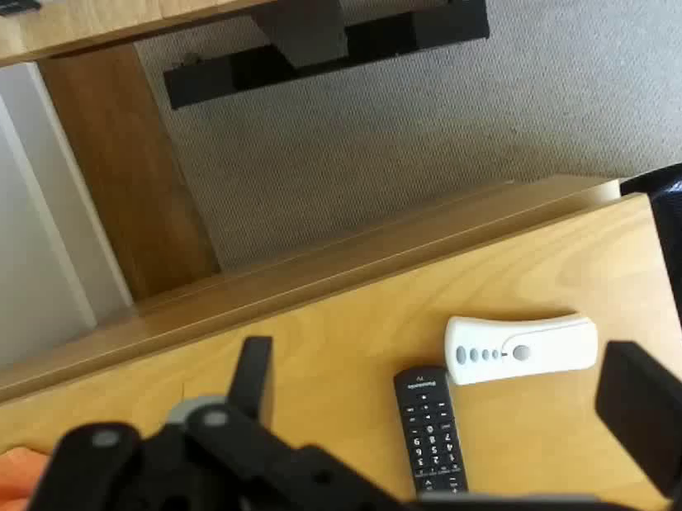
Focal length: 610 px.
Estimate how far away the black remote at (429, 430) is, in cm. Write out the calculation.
Real size ≈ 4.8 cm
Edges: (404, 435), (456, 426)
Size in pixels = √((456 - 404)² + (435 - 426)²) = 53 px
Distance = focal length × real size / size in pixels = 610 × 4.8 / 53 = 55.2 cm
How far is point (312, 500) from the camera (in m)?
0.09
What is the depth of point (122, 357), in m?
0.64
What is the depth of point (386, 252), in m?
0.65
